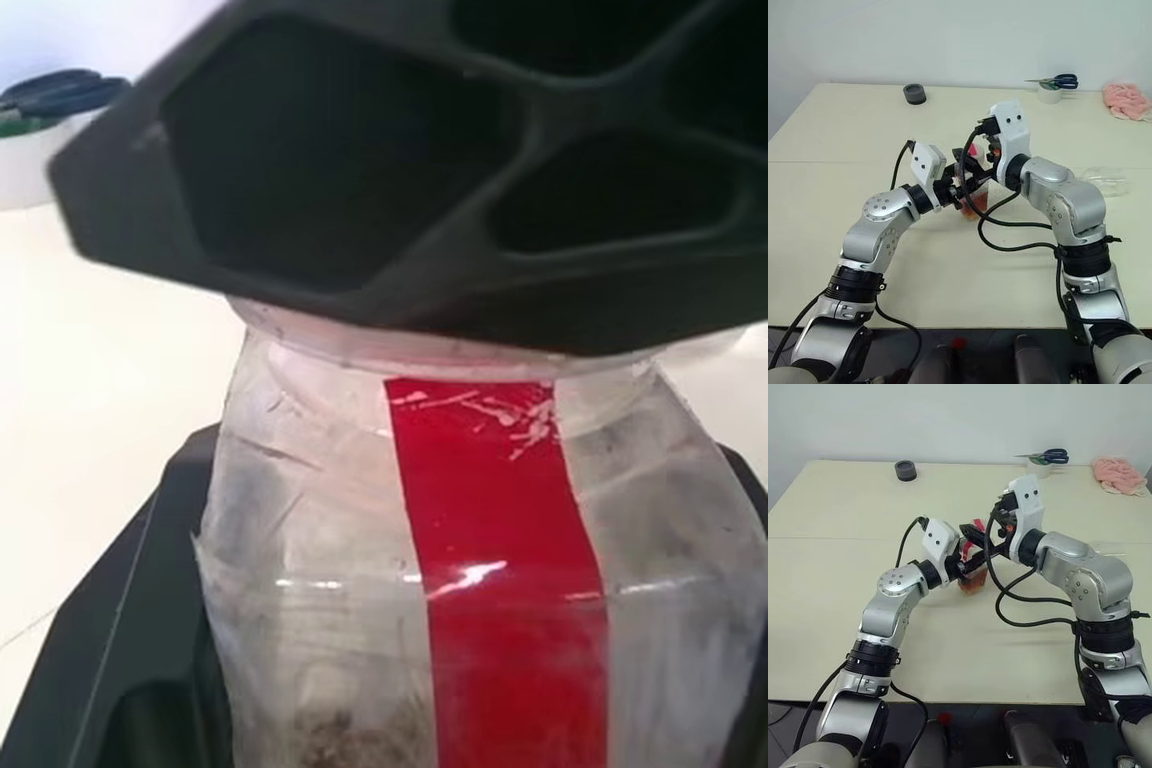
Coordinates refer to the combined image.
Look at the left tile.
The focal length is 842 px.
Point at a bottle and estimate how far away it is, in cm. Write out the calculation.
Location: (479, 654)
Opposite edges: (203, 577), (754, 654)
Span in pixels = sqrt((754 - 203)**2 + (654 - 577)**2) = 556 px
Physical span ~ 4.1 cm
Depth = focal length * physical span / span in pixels = 842 * 4.1 / 556 = 6.2 cm
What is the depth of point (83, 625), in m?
0.064
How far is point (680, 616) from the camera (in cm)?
5.8
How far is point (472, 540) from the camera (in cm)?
5.9
